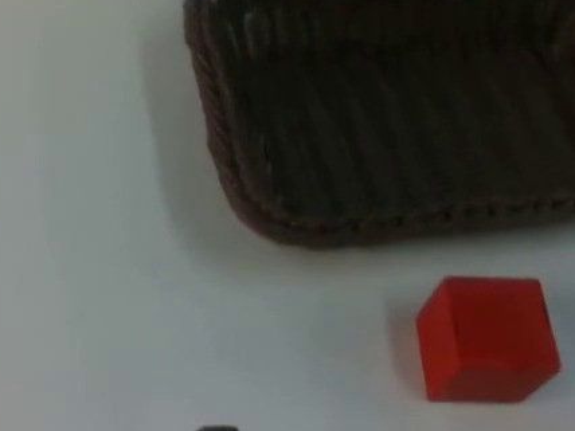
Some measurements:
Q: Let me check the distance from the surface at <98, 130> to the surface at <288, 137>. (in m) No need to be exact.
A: 0.11 metres.
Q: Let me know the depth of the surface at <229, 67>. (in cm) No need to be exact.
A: 47 centimetres.
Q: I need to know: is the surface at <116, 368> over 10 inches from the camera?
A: Yes.
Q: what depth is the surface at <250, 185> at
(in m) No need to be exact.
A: 0.40 metres.
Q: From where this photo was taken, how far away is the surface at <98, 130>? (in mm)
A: 485 millimetres.
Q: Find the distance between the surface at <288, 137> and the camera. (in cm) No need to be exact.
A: 49 centimetres.
